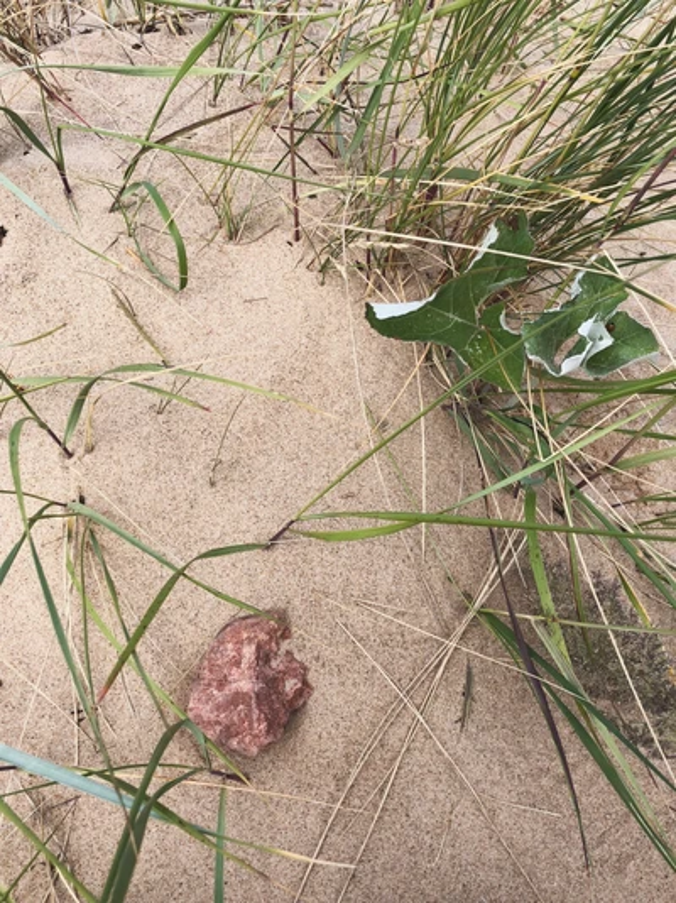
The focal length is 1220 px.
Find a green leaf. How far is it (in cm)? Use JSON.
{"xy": [463, 298], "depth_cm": 67.1}
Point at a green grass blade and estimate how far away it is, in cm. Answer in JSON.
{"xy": [161, 602], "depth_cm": 58.0}
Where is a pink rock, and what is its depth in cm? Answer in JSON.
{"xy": [249, 685], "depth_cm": 63.6}
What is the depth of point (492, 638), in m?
0.69
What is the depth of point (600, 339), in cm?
68.3
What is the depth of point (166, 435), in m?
0.72
